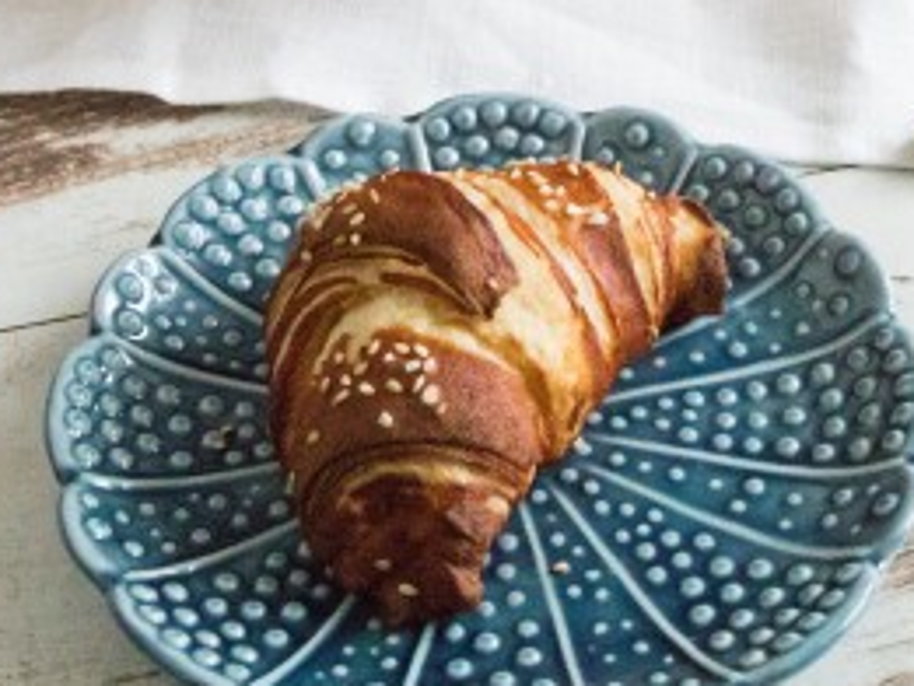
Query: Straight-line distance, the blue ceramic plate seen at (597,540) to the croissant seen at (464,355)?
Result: Approx. 4.5 cm
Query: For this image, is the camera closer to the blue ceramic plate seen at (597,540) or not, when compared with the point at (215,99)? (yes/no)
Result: Yes
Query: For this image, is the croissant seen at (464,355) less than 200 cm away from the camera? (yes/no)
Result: Yes
